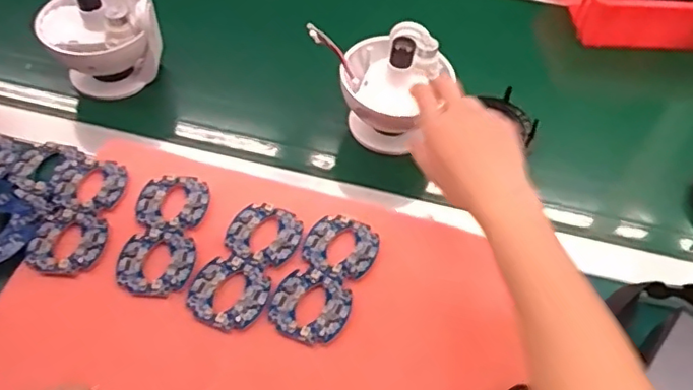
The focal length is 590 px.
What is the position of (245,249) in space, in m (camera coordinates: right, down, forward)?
(-0.091, 0.049, 0.532)

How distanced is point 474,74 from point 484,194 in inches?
22.61

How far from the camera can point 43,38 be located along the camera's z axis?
61.0 cm

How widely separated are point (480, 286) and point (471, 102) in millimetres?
160

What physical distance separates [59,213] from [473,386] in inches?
15.47

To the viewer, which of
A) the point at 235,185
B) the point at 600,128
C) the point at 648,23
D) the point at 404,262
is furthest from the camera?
the point at 600,128

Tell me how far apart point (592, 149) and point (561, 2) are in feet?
0.963

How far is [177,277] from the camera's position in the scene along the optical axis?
1.677 feet

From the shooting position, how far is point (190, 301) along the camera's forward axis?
1.636 feet

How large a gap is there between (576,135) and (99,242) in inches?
31.78

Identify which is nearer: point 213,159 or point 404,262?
point 404,262

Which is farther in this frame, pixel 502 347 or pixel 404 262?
pixel 404 262

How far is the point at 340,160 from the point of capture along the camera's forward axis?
2.204 ft

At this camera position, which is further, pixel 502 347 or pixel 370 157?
pixel 370 157

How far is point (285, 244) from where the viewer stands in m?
0.537

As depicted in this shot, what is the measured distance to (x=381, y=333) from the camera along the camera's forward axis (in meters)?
0.488

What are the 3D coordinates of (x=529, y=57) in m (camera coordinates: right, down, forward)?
(0.294, -0.221, 0.948)

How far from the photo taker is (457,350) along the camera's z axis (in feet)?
1.559

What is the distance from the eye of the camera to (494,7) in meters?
0.903

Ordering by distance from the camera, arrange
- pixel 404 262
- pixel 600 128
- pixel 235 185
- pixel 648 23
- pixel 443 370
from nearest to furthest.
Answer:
1. pixel 443 370
2. pixel 404 262
3. pixel 235 185
4. pixel 648 23
5. pixel 600 128

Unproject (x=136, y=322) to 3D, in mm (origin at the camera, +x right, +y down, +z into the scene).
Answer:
(-173, 105, 487)

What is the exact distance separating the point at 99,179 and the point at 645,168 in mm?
872

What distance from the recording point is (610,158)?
1029mm
